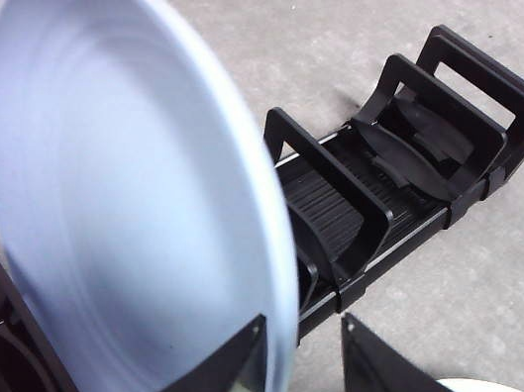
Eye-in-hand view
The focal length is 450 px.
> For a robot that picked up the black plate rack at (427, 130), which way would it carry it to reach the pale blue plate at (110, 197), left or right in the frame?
left
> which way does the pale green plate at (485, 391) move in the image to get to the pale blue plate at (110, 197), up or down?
up
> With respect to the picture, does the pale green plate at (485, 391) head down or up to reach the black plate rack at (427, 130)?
up
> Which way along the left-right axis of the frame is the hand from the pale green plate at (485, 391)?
left
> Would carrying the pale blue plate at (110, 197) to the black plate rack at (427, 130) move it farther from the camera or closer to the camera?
farther
